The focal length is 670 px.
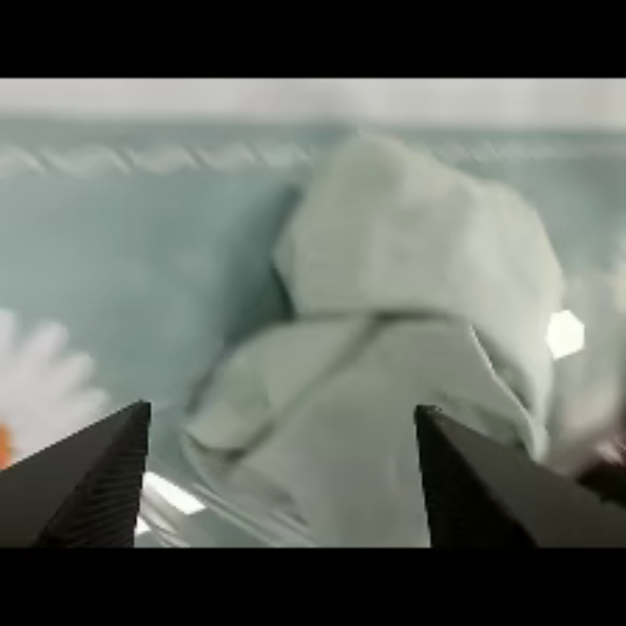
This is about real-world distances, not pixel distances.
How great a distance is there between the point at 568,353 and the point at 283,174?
38.1 centimetres

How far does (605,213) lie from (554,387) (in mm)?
159

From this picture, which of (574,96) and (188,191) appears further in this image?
(574,96)

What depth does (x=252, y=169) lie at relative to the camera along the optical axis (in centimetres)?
32.6

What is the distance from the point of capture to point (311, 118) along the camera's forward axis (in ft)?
1.135

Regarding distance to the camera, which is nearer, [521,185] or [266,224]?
[266,224]

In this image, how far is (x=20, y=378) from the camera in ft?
0.860

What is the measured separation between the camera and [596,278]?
1.991 feet

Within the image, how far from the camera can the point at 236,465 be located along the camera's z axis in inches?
13.57

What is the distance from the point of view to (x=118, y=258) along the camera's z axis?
0.934ft

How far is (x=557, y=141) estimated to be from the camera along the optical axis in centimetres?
51.0

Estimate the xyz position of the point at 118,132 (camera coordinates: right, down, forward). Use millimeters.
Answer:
(-72, -79, 278)

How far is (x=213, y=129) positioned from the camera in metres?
0.308

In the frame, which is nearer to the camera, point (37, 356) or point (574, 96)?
point (37, 356)

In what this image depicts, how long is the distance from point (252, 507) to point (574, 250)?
14.46 inches

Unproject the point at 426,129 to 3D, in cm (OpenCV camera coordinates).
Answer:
(8.2, -11.8, 40.8)

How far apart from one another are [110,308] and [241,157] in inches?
3.82

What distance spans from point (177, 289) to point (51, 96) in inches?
3.76

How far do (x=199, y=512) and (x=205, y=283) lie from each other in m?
0.115

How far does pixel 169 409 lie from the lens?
31.3 cm

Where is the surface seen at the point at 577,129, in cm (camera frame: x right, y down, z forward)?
(22.3, -15.2, 52.5)
